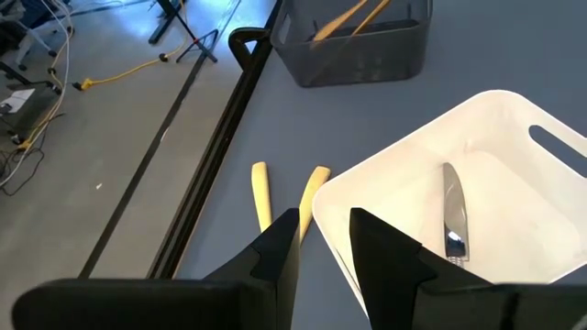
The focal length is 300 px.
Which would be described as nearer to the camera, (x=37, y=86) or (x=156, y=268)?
(x=156, y=268)

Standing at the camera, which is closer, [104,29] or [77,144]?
[77,144]

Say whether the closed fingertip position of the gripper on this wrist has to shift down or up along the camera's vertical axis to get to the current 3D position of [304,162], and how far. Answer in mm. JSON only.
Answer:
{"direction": "up", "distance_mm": 27}

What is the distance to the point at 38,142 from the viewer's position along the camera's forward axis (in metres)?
2.38

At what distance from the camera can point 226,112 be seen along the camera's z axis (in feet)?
1.46

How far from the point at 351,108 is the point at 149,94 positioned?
2216 millimetres

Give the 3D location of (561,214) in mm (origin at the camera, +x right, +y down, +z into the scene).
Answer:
(233, 41, 258)

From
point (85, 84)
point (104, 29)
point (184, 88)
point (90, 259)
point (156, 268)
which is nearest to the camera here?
point (156, 268)

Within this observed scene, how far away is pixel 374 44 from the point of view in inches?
13.54

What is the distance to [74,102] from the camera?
253.7cm

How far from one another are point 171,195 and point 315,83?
4.618 ft

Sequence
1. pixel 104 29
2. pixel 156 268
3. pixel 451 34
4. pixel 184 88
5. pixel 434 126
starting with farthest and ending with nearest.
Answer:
pixel 104 29
pixel 184 88
pixel 451 34
pixel 156 268
pixel 434 126

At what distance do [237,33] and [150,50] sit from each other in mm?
2498

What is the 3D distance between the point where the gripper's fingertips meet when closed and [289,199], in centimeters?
24.6

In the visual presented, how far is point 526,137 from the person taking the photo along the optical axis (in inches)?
9.93

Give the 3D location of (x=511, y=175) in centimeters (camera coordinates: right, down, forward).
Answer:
(20.8, 0.7, 28.4)

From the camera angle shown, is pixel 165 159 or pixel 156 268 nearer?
pixel 156 268

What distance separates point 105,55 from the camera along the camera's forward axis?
281.3 centimetres

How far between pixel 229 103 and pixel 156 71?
226.6cm

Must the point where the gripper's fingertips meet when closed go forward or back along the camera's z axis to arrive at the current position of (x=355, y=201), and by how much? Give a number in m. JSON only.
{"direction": "forward", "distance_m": 0.180}

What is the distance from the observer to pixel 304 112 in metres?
0.42

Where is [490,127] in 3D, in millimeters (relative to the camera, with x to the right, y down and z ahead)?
(181, -38, 275)

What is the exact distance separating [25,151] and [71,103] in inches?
20.57

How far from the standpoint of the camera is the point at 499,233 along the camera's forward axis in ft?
0.87

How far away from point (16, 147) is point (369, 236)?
328.8 cm

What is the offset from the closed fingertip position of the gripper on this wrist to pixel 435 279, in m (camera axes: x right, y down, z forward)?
(0.018, 0.003, -0.051)

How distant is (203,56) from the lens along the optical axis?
2246 mm
